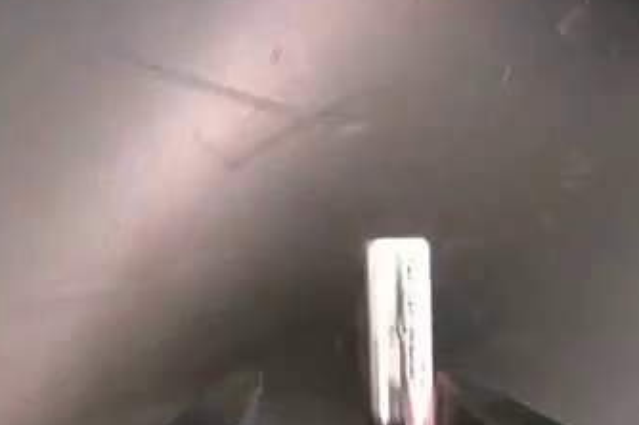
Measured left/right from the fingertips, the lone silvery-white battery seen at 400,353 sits 0.013 m right.
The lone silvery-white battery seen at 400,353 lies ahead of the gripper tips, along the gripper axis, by 0.021 m.
